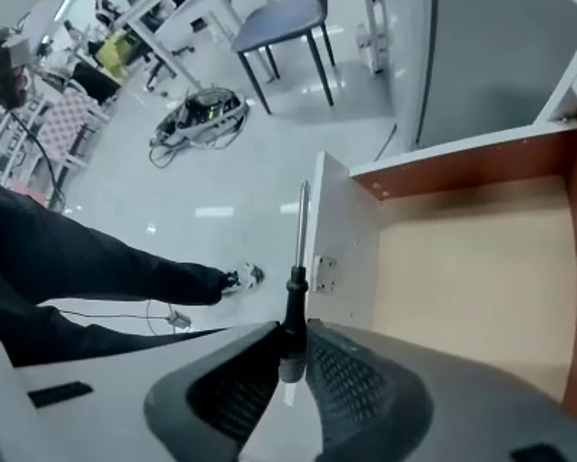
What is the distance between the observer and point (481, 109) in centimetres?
45.4

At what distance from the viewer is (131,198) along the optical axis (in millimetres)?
1377

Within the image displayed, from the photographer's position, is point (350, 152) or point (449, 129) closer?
point (449, 129)

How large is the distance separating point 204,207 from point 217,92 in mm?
729

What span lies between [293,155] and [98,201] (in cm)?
189.5

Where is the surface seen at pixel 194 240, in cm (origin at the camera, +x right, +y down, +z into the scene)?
(-46.8, 5.0, 104.0)

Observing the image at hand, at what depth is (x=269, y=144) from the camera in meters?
1.008

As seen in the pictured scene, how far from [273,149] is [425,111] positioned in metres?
0.673

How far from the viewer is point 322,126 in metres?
0.920

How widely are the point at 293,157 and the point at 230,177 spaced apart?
339 millimetres

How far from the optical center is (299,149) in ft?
3.076

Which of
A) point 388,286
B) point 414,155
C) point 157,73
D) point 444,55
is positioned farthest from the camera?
point 157,73

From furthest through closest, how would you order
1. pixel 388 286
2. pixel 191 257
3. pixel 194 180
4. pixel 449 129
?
1. pixel 194 180
2. pixel 191 257
3. pixel 449 129
4. pixel 388 286

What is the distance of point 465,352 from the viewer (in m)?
0.201

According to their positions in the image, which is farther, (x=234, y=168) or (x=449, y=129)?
(x=234, y=168)

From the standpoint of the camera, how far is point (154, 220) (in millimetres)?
1204

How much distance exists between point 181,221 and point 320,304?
3.536 ft

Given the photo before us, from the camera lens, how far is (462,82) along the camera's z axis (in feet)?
1.283

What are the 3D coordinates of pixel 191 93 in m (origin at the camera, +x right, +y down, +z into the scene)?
(-0.626, -0.864, 1.168)

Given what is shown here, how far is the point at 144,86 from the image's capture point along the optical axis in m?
1.956

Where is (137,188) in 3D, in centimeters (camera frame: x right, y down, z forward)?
(-110.1, -29.1, 138.1)

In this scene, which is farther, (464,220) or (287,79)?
(287,79)

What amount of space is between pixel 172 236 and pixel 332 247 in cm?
109.2
